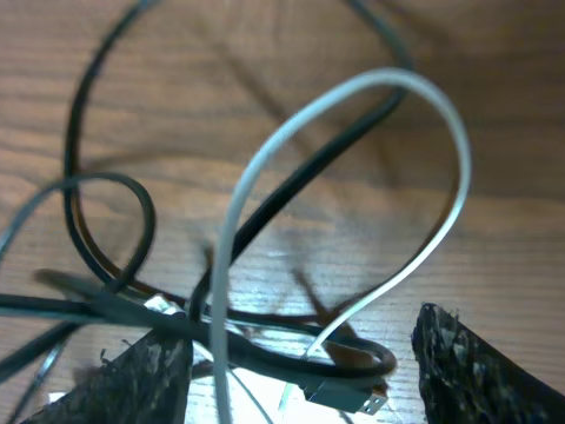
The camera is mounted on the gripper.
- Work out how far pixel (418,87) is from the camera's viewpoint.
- It's about 16.5 centimetres away.
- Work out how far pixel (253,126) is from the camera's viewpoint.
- It's about 18.1 centimetres away.
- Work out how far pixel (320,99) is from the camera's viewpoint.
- It's about 17.2 centimetres away.
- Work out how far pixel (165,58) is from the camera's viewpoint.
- It's about 18.9 centimetres away.
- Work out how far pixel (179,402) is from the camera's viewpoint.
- It's about 8.9 centimetres away.
